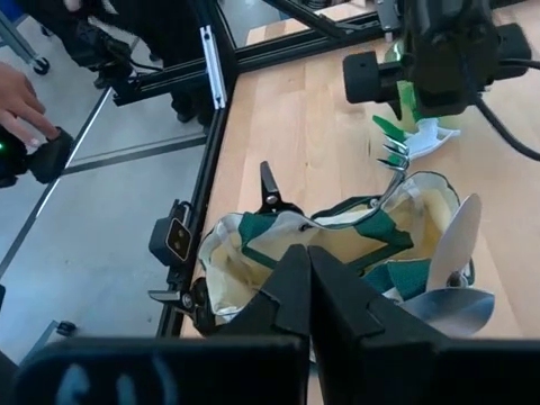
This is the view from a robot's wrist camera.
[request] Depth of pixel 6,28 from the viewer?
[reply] approx. 335.5 centimetres
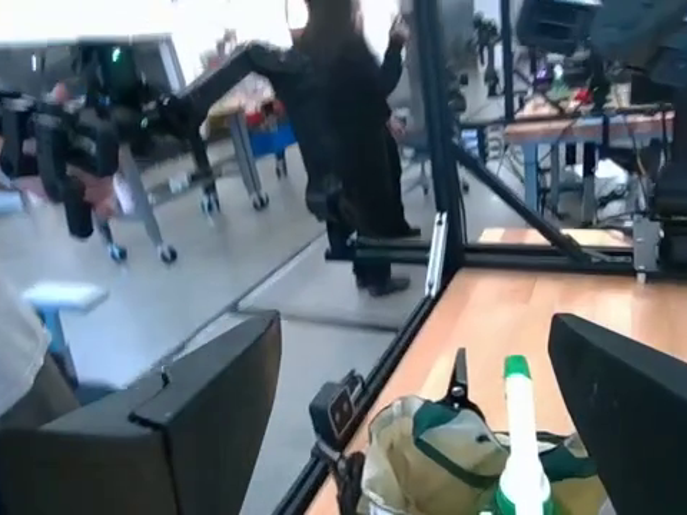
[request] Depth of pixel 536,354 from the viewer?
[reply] approx. 58.4 centimetres
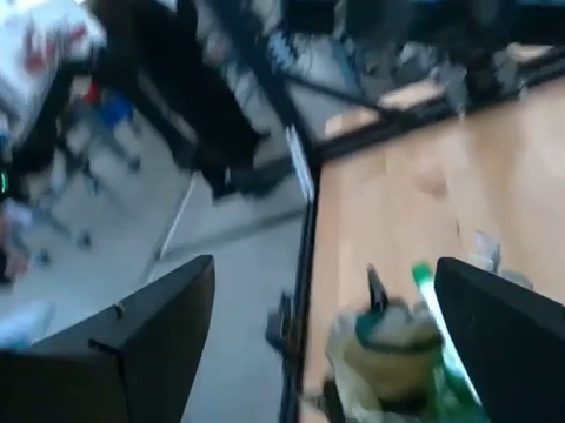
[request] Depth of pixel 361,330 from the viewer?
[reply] approx. 34.6 centimetres
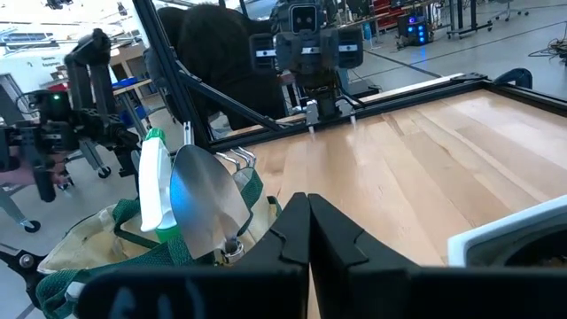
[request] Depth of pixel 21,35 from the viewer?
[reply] approx. 406.8 centimetres
